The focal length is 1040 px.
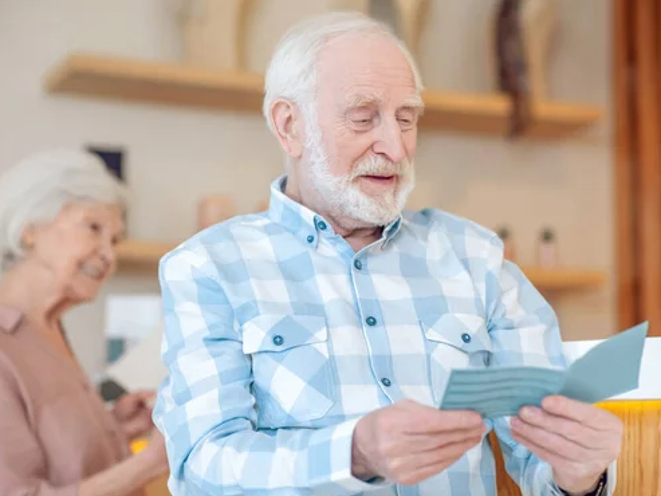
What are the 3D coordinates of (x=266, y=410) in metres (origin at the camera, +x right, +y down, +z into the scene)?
(-0.08, 0.20, 1.28)

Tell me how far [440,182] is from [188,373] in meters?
2.48

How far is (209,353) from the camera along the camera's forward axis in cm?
125

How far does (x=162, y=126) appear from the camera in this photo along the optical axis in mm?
3244

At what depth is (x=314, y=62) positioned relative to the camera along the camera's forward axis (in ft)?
4.80

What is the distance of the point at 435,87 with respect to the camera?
362 centimetres

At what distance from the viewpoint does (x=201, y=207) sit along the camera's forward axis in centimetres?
313

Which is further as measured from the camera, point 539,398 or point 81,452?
point 81,452

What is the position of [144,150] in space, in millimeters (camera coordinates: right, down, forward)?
(-578, -301, 3216)

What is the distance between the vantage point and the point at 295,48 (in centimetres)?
148

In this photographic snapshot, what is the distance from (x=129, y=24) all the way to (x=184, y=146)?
1.36 ft

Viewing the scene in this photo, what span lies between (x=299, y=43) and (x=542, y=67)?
225 cm

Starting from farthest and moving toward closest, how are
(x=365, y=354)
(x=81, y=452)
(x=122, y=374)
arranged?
(x=122, y=374), (x=81, y=452), (x=365, y=354)

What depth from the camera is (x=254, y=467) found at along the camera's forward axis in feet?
3.74

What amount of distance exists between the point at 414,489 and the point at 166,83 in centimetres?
198

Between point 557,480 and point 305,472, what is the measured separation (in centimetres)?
32

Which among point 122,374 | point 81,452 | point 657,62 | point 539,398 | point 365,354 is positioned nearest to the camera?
point 539,398

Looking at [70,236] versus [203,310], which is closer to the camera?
[203,310]

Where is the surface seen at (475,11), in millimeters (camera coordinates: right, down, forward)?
(516, -843, 3716)

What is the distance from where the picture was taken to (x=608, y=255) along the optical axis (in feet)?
12.7

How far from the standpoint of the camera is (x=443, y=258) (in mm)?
1446

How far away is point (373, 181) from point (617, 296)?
2.59 m

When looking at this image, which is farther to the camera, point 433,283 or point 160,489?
point 160,489
